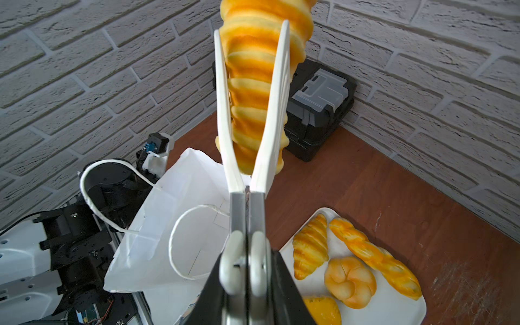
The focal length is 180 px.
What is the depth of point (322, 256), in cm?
40.4
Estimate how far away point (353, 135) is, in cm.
58.5
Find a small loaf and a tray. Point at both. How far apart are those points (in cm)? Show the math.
Small loaf: at (309, 241), depth ≈ 41.5 cm
Tray: at (390, 308), depth ≈ 38.1 cm
Difference across the image ≈ 19.7 cm
Depth difference = 41.5 - 38.1 = 3.4 cm
Straight-line distance = sqrt(difference across the image^2 + depth difference^2) = sqrt(19.7^2 + 3.4^2) = 20.0 cm
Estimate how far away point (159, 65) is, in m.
0.55
